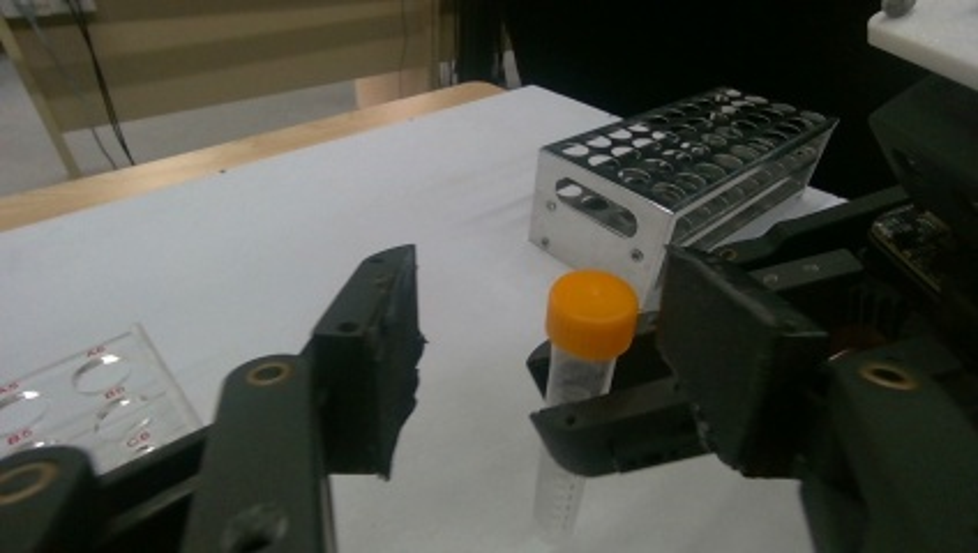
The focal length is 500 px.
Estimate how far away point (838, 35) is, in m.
0.858
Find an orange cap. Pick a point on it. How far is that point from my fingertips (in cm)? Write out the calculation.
Where the fingertips would meet: pixel (533, 285), depth ≈ 11.2 cm
Orange cap: pixel (591, 307), depth ≈ 11.6 cm
Forward = object depth - fingertip depth = 11.6 - 11.2 = 0.4 cm
Right of the fingertips ≈ 1.4 cm
Down from the fingertips ≈ 0.5 cm
Straight-line distance = √(forward² + right² + down²) = √(0.4² + 1.4² + 0.5²) = 1.5 cm
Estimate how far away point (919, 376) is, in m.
0.063
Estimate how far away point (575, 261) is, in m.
0.344
